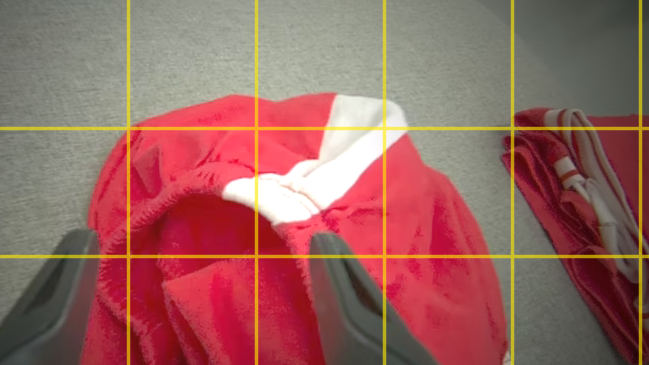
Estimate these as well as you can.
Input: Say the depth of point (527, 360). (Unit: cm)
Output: About 28.9 cm.
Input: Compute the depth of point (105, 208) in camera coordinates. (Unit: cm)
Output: Depth: 18.8 cm.
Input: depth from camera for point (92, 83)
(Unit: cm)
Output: 23.5 cm or so.
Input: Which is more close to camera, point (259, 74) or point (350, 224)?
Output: Point (350, 224) is closer to the camera.
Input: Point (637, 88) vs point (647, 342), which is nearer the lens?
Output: Point (647, 342) sits closer.
